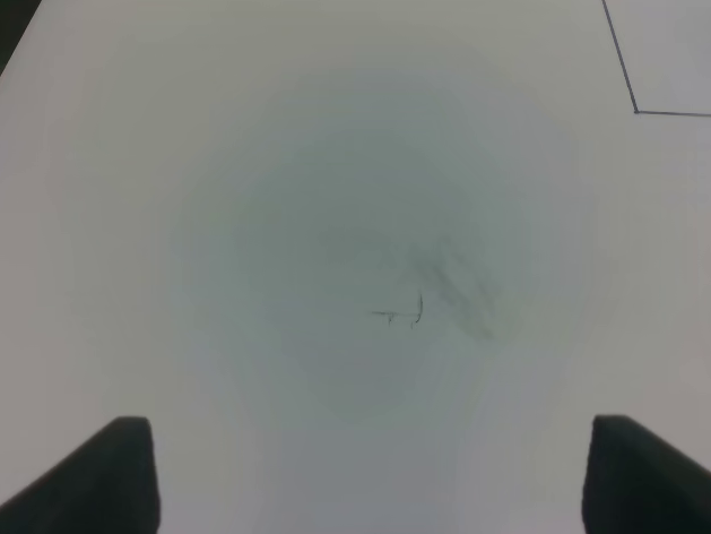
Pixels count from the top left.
[INFO] distance from the black rectangle located at (636, 109) to the point at (190, 247) (inches): 12.9
[INFO] distance from the point at (315, 295) to the point at (476, 102) (inches): 7.8
[INFO] distance from the point at (241, 256) to the point at (460, 256) (inches): 5.3
[INFO] distance from the point at (71, 239) to the point at (71, 205) (inches): 1.1
[INFO] depth separation the point at (241, 256) to the point at (476, 102) (inches): 3.1
[INFO] range to the black rectangle located at (636, 109) (inches): 19.5
